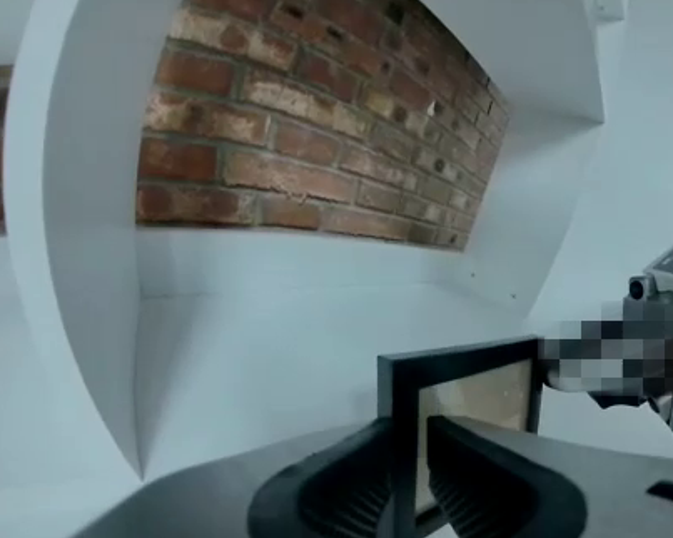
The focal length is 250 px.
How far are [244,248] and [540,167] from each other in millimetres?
640

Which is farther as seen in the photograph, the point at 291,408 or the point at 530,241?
the point at 530,241

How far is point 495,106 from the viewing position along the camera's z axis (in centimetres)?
57.9

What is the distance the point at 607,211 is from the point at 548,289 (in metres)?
0.225

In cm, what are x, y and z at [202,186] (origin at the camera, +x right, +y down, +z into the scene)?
(-19.0, -11.6, 35.2)

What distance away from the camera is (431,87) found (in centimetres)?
46.5

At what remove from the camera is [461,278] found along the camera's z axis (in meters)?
0.633

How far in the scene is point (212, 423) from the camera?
0.528ft

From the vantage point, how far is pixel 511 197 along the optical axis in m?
0.523

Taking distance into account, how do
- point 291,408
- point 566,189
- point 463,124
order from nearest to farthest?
point 291,408, point 566,189, point 463,124

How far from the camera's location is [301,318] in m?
0.317

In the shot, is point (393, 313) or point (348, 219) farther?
point (348, 219)

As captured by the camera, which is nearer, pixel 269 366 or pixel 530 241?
pixel 269 366

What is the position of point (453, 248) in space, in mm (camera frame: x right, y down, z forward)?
(369, -74, 750)

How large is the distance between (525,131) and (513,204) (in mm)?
199

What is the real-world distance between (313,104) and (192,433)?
43.5 centimetres

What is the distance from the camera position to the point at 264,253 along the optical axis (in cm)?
35.3

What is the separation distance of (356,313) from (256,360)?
0.164 m

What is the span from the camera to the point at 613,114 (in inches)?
11.90

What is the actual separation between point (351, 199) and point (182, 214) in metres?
0.286

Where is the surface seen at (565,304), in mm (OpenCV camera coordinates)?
(502, 71, 409)

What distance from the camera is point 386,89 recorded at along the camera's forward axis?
42.4 centimetres

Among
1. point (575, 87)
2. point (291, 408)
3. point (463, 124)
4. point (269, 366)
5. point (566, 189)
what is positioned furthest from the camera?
point (463, 124)
